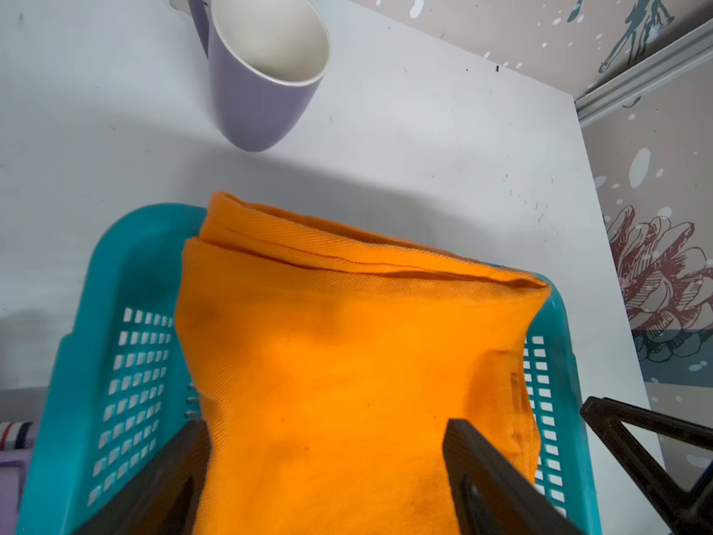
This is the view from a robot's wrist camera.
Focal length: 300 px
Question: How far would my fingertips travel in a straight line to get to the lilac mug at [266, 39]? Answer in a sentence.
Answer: I'd put it at 27.0 centimeters.

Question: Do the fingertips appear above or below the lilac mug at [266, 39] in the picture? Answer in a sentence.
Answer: The fingertips appear below the lilac mug at [266, 39] in the picture.

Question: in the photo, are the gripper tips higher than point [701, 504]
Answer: Yes.

